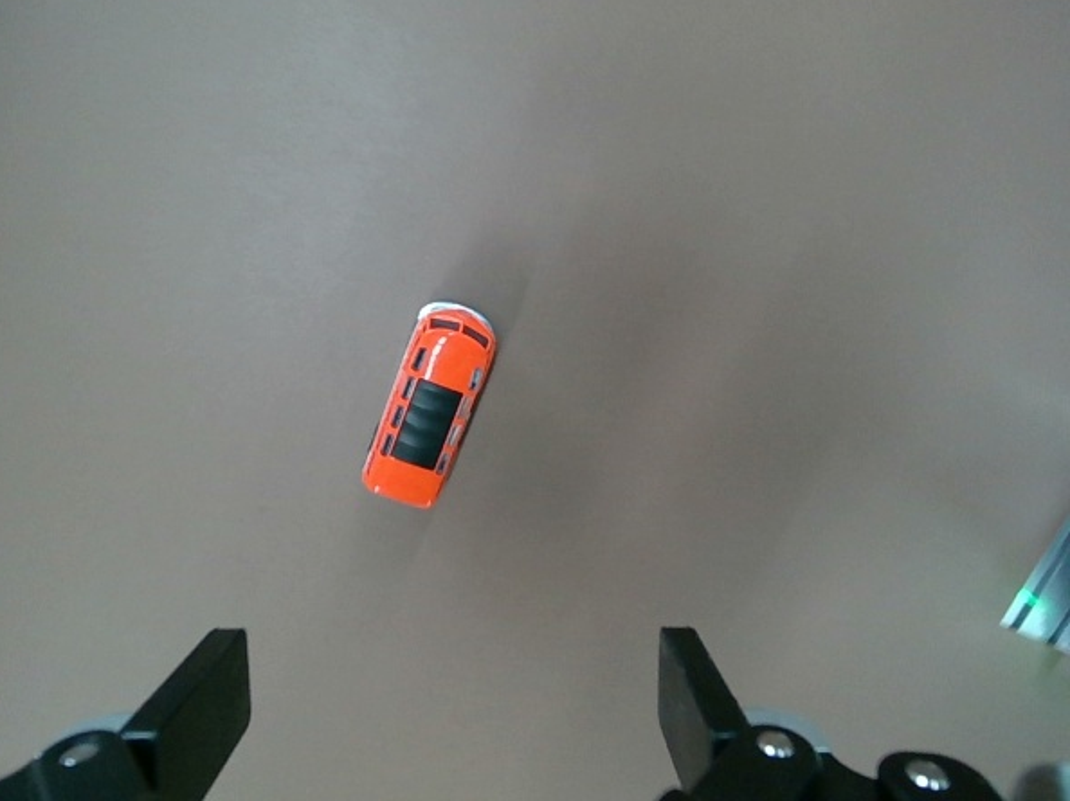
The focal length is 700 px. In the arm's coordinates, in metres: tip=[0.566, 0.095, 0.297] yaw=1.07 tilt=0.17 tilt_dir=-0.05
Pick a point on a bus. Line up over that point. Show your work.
Bus: at (433, 404)
Going straight down, the gripper lands at: (449, 385)
Offset right in the image ≈ -0.009 m
Offset up in the image ≈ -0.010 m
Image right, in the arm's axes = (cos(yaw), sin(yaw)) = (cos(1.07), sin(1.07)) = (0.480, 0.877)
Image up, in the arm's axes = (-sin(yaw), cos(yaw)) = (-0.877, 0.480)
Move = offset right * image right + offset up * image up = -0.009 * (0.480, 0.877) + (-0.010) * (-0.877, 0.480) = (0.004, -0.013) m
Target = tip + move = (0.566, 0.095) + (0.004, -0.013) = (0.570, 0.082) m
Length of the move = sqrt(0.004^2 + (-0.013)^2) = 0.014 m
Lined up before moving (within 0.02 m)? 0.014 < 0.02, so yes
